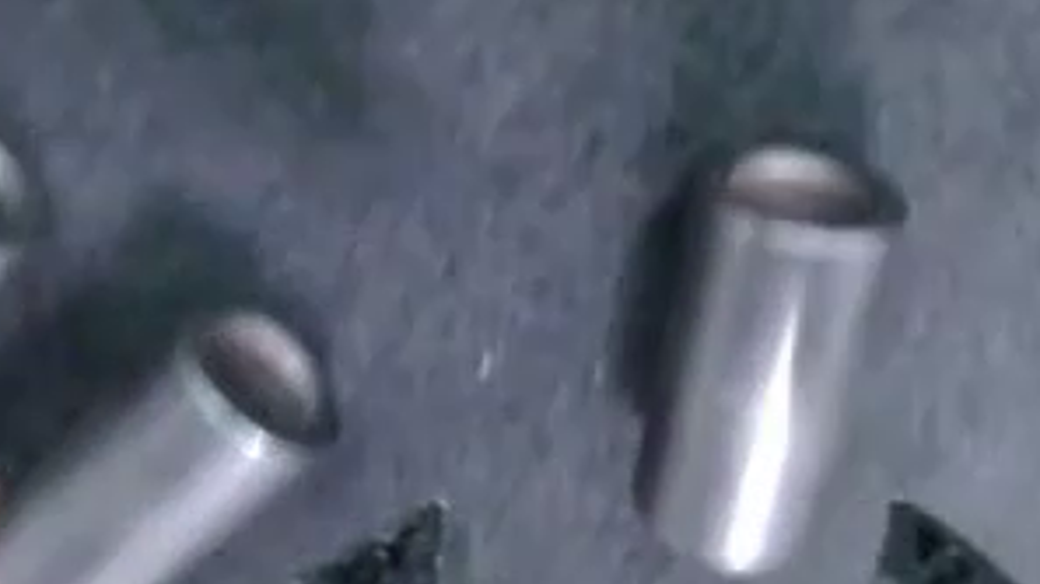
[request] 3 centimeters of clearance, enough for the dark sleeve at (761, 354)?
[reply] yes
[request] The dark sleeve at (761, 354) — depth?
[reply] Measured from the camera, the dark sleeve at (761, 354) is 5.4 inches away.
